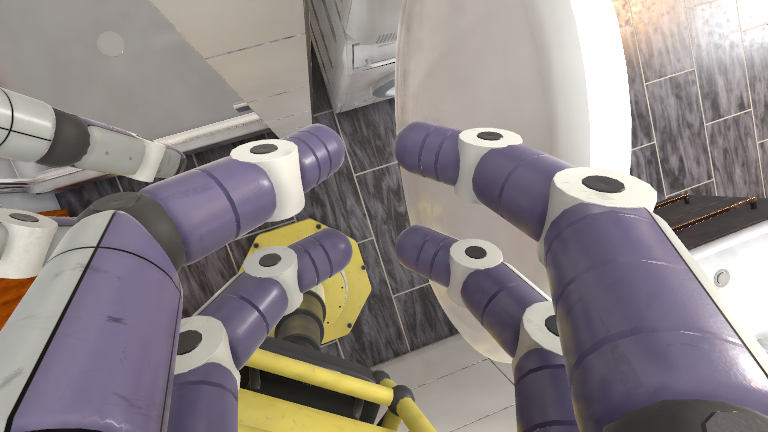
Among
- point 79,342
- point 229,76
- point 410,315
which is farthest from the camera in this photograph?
point 410,315

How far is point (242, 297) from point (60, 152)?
0.407ft

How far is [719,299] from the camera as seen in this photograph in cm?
7.3

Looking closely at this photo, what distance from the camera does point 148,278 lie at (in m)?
0.086

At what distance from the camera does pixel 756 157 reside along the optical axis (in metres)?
2.092

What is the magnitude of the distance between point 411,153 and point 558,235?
0.084 m

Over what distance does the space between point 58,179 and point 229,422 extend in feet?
5.519

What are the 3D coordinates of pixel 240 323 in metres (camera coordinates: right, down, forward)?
(-0.058, 0.043, 0.153)

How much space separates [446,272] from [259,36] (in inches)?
16.63

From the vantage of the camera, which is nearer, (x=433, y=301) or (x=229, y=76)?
(x=229, y=76)

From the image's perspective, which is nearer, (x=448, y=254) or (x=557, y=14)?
(x=448, y=254)

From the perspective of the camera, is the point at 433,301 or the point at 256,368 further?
the point at 433,301

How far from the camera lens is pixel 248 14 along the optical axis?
40.7cm

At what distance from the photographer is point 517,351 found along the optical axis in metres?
0.151

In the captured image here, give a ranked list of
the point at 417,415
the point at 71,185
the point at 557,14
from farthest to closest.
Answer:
1. the point at 71,185
2. the point at 417,415
3. the point at 557,14

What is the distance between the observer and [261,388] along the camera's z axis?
2.137 feet

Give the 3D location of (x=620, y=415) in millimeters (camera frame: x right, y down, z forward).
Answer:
(38, 32, 60)

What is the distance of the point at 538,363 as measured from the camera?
5.17 inches

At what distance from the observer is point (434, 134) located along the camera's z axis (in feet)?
0.550

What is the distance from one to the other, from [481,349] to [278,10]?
432 millimetres

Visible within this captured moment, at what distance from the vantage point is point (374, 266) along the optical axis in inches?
69.86

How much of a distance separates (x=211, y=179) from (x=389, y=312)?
5.747ft

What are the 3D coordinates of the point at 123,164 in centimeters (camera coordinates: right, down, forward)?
(-15.5, -3.1, 22.6)
